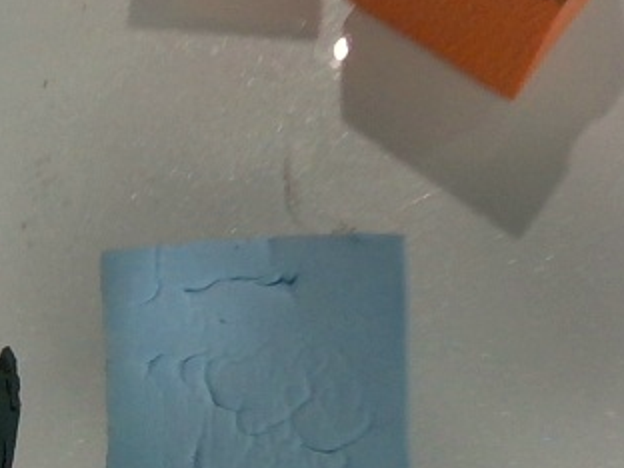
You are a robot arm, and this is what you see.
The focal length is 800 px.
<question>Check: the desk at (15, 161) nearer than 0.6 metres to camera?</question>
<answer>Yes.</answer>
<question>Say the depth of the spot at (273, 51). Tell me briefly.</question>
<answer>Maybe 0.241 metres.</answer>
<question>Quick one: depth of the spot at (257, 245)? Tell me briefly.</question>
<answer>Close to 0.158 metres.</answer>
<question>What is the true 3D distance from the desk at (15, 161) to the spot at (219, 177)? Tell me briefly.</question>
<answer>Roughly 0.063 metres in a straight line.</answer>
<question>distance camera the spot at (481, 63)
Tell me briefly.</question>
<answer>It's 0.224 metres away.</answer>
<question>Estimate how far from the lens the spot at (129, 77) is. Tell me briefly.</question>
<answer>It's roughly 0.241 metres from the lens.</answer>
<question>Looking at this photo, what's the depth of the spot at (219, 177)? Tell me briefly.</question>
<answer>Maybe 0.232 metres.</answer>
